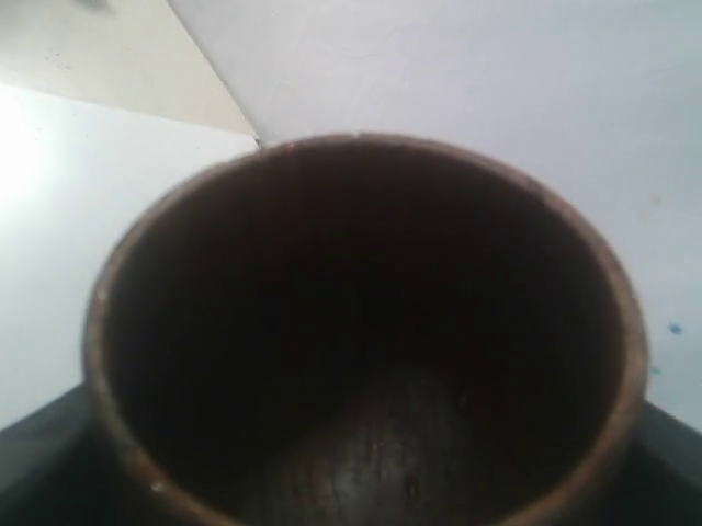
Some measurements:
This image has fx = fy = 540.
Seen from the camera, the surface at (x=72, y=288) lies further off than the brown wooden cup at pixel (x=362, y=330) by about 0.371 m.
Measured from the camera, the closer of the surface at (x=512, y=23) and the surface at (x=675, y=106) is the surface at (x=675, y=106).
Measured point to point, the surface at (x=675, y=106) and the brown wooden cup at pixel (x=362, y=330) are 0.449 m apart.
The distance from the camera to the surface at (x=323, y=27) exceeds that to the surface at (x=472, y=26) by 0.222 m.
